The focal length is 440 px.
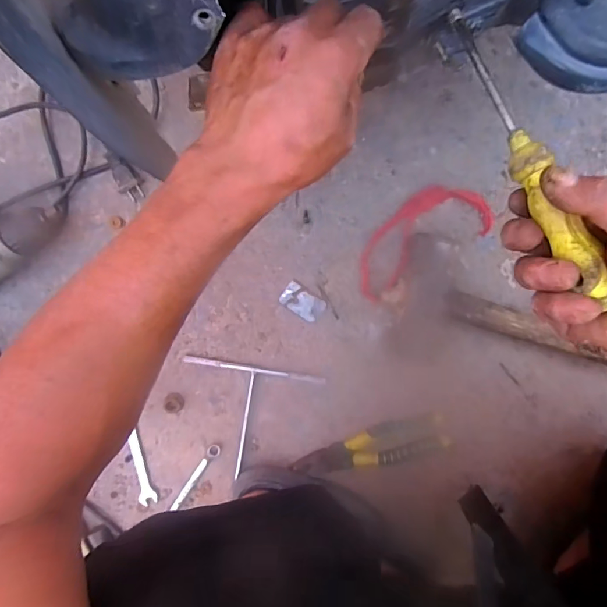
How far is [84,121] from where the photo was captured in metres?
0.245

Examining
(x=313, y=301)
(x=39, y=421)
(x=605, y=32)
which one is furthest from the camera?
(x=313, y=301)

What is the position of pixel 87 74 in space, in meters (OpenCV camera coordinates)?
(-0.149, -0.158, 0.303)

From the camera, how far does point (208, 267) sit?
257mm

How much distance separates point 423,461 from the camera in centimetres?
56.8

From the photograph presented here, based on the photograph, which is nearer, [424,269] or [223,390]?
[424,269]

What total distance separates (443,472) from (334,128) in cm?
47.9

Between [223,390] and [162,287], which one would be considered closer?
[162,287]

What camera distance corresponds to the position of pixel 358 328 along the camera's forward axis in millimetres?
552

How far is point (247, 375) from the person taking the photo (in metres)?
0.562

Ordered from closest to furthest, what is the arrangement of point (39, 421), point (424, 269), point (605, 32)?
point (39, 421) < point (605, 32) < point (424, 269)

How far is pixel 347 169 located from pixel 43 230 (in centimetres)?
35.1

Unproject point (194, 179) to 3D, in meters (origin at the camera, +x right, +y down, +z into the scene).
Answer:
(-0.062, -0.070, 0.248)

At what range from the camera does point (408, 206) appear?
1.708 ft

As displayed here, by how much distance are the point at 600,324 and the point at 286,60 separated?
9.25 inches

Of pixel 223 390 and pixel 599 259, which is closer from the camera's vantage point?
pixel 599 259

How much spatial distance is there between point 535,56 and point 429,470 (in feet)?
1.540

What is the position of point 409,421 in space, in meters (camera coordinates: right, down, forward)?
(0.135, 0.150, 0.562)

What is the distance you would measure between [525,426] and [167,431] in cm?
47.1

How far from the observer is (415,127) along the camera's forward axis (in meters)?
0.510

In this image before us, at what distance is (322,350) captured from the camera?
1.833 feet

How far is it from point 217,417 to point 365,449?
7.74 inches

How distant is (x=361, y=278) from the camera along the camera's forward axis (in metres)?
0.539
